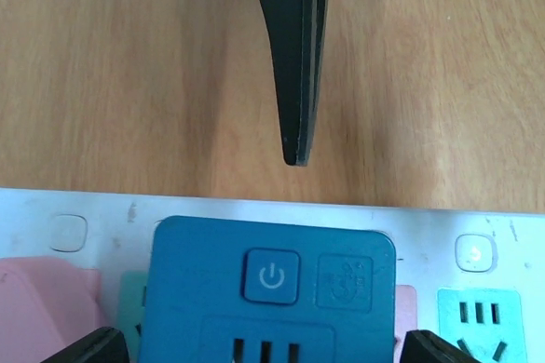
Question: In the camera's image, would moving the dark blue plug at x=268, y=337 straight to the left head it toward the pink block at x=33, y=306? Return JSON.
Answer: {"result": "yes"}

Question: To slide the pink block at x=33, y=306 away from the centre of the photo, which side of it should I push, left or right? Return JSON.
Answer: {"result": "right"}

